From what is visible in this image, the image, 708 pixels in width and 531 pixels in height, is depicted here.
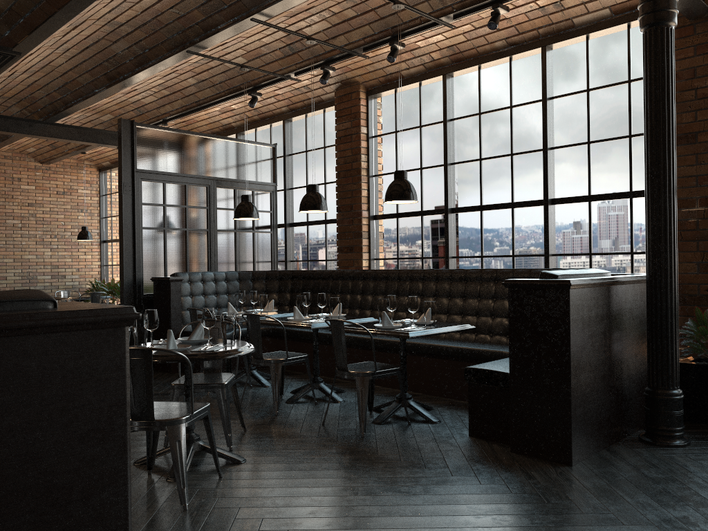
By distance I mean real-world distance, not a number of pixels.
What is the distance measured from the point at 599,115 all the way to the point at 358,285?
319cm

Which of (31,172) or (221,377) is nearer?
(221,377)

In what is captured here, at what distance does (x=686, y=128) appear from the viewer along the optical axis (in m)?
5.11

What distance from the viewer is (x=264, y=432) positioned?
467 centimetres

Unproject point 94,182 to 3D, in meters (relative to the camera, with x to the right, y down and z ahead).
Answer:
(-5.80, -1.84, 13.69)

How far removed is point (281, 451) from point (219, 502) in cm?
92

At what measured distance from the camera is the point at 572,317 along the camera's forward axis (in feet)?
12.5

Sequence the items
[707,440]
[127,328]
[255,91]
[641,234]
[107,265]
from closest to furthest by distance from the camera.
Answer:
[127,328]
[707,440]
[641,234]
[255,91]
[107,265]

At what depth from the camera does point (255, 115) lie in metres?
9.44

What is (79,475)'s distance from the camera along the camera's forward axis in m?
1.69

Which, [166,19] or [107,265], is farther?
[107,265]

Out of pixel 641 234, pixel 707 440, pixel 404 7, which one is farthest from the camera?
pixel 641 234

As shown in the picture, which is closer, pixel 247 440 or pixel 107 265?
pixel 247 440

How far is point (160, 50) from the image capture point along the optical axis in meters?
6.44

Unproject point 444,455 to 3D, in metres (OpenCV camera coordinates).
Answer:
(0.60, 1.25, 4.03)

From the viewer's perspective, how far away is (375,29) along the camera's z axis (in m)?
5.97

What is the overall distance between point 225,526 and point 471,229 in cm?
466

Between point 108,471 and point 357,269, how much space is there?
6.19 metres

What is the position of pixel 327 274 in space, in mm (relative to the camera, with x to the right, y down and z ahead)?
(-336, 109, 7734)

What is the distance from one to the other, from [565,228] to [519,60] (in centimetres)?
185

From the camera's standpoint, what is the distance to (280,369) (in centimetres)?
530

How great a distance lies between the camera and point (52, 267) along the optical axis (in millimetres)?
13050

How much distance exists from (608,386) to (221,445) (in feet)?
8.92
